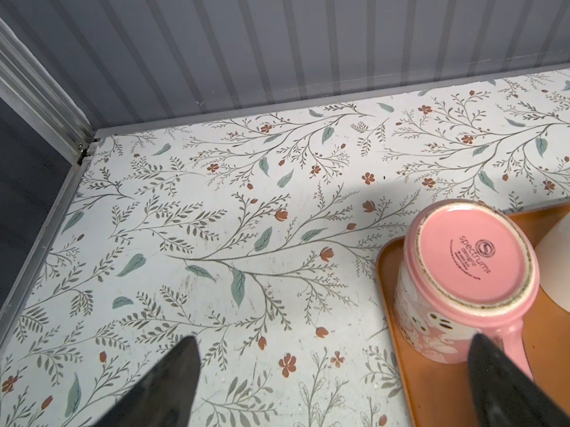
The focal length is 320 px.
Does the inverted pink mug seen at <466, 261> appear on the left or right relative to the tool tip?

Right.

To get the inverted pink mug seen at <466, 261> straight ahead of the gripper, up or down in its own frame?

Down.

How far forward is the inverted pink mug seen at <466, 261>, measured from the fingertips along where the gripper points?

9.8 cm.

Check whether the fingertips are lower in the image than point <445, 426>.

No.

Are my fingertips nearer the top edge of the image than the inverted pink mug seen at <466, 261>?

No.

